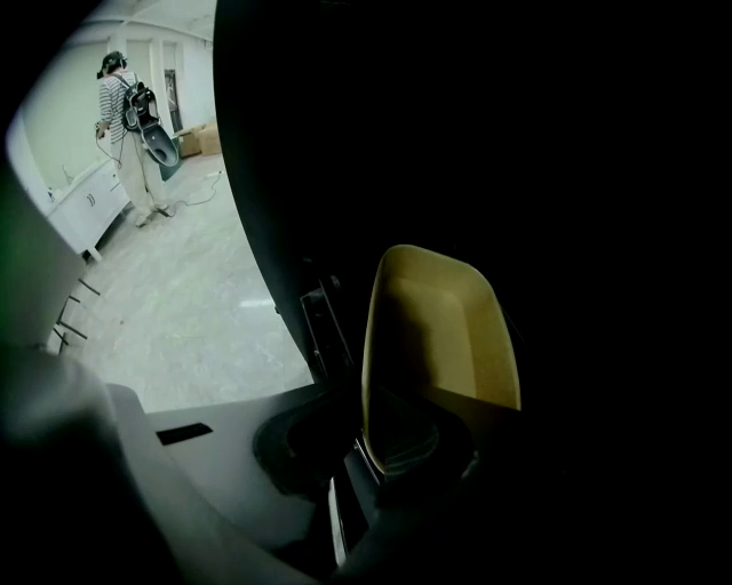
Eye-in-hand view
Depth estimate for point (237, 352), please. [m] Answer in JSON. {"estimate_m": 0.671}
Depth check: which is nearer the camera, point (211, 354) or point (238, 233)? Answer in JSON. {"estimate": "point (211, 354)"}
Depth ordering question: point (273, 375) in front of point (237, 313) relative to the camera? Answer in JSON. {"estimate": true}
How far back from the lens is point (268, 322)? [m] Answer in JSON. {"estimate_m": 0.780}
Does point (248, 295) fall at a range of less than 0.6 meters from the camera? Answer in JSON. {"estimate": false}
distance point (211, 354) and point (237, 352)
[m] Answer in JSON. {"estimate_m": 0.144}
